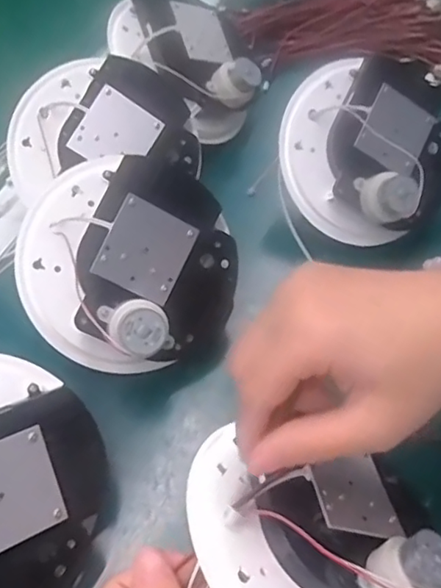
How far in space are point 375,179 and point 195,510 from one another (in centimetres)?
23.8

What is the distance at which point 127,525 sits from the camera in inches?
12.01

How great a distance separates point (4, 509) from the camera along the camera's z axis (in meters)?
0.247

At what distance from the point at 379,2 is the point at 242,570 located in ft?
1.639

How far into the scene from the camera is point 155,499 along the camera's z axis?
1.013ft

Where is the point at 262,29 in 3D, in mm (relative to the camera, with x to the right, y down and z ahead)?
(39, -244, 523)

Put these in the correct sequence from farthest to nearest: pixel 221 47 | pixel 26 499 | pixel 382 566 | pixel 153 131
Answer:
pixel 221 47 → pixel 153 131 → pixel 26 499 → pixel 382 566

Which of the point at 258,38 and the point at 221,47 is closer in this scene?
the point at 221,47

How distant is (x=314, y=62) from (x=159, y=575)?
0.444 metres

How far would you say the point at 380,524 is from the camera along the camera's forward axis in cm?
24.0

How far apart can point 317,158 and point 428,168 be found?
0.259ft

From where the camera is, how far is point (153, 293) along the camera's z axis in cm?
31.4

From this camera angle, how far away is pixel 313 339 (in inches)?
7.91

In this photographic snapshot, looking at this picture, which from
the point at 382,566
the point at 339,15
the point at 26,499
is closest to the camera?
the point at 382,566

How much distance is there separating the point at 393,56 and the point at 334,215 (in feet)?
0.709

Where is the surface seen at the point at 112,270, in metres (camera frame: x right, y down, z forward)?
(-0.058, -0.013, 0.307)

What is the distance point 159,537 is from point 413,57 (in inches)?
17.33

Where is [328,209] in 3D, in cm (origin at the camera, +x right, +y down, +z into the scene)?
(7.3, -5.8, 38.4)

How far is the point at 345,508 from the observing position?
0.777 feet

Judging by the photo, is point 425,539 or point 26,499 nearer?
point 425,539

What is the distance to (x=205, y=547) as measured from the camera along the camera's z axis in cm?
22.2

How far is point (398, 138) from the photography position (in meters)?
0.366

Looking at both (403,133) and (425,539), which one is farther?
(403,133)
